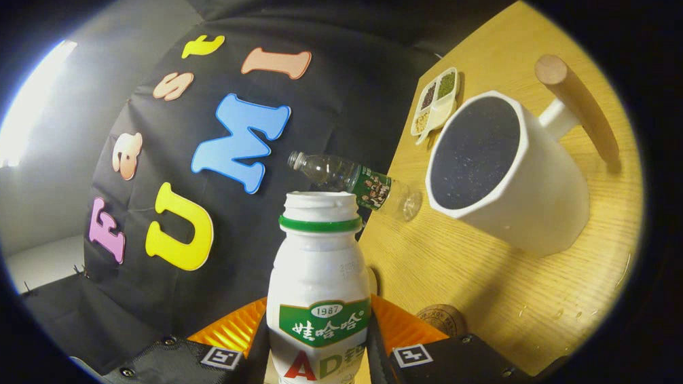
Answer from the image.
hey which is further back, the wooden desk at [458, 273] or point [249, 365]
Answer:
wooden desk at [458, 273]
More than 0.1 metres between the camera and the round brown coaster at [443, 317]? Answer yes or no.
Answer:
yes
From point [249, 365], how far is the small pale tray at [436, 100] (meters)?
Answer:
0.566
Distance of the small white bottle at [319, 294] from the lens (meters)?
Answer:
0.089
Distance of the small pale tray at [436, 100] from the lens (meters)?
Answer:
0.443
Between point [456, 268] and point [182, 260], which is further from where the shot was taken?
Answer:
point [182, 260]
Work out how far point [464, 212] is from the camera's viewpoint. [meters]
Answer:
0.096
